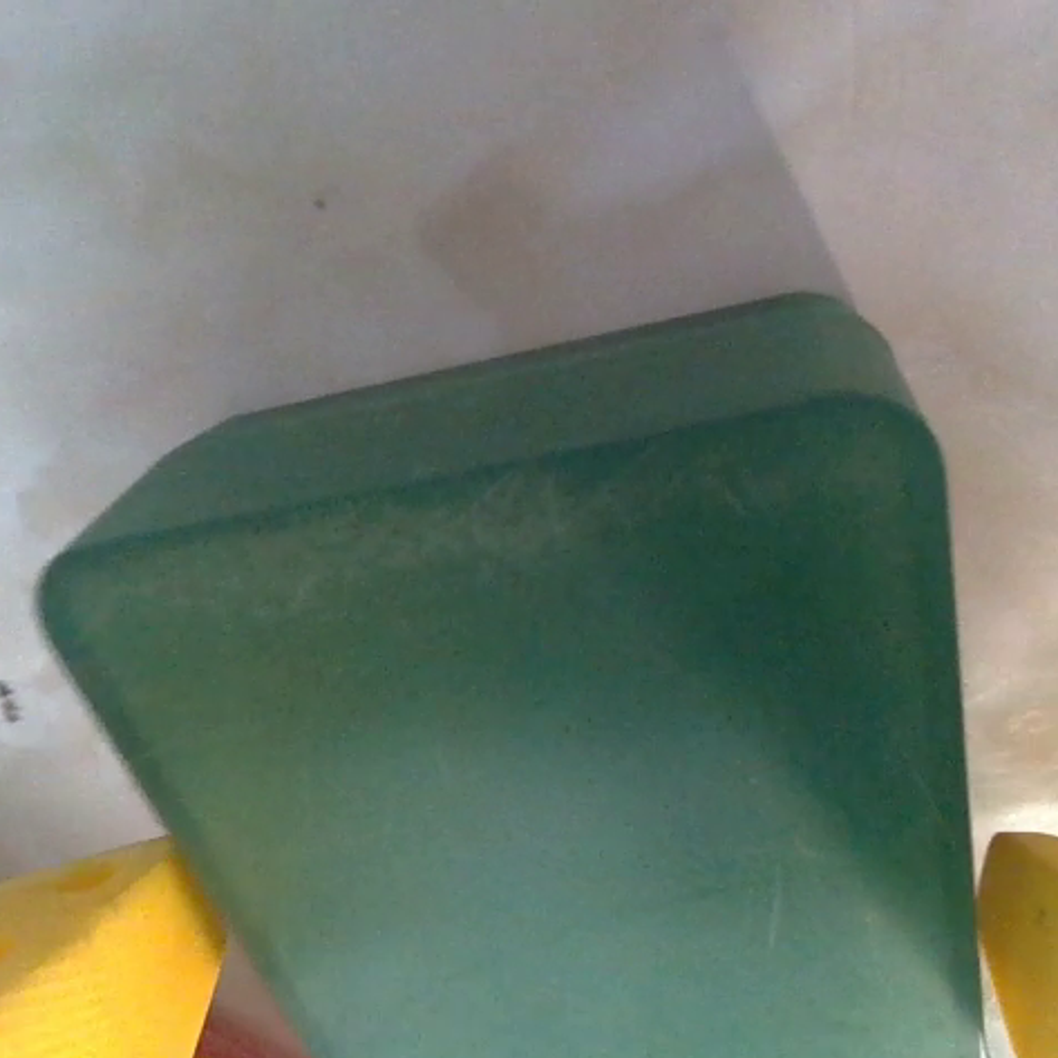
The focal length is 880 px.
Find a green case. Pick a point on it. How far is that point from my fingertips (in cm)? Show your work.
Where the fingertips would meet: pixel (603, 878), depth ≈ 9.3 cm
Green case: pixel (553, 739), depth ≈ 6.9 cm
Forward = object depth - fingertip depth = 6.9 - 9.3 = -2.4 cm
Right of the fingertips ≈ -0.4 cm
Down from the fingertips ≈ -2.0 cm
Total distance = √(forward² + right² + down²) = √((-2.4)² + (-0.4)² + (-2.0)²) = 3.1 cm
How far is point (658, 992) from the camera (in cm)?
8.3
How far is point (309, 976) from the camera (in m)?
0.085
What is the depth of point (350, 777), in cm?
7.2
